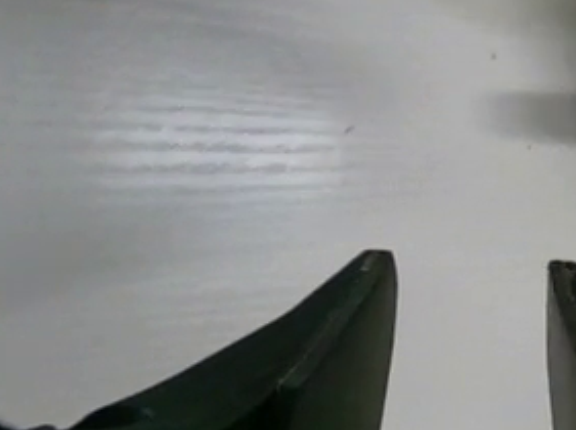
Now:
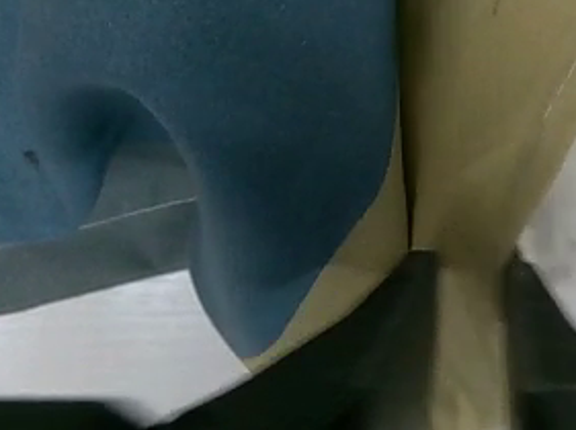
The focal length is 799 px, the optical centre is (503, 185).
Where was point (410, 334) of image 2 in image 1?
on the gripper
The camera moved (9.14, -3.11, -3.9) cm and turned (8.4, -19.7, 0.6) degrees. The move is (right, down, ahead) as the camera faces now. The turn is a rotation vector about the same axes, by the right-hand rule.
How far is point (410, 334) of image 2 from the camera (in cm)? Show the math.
Match in image 1: it moves with the camera, so can't triangulate
Depth ≈ 10.9 cm
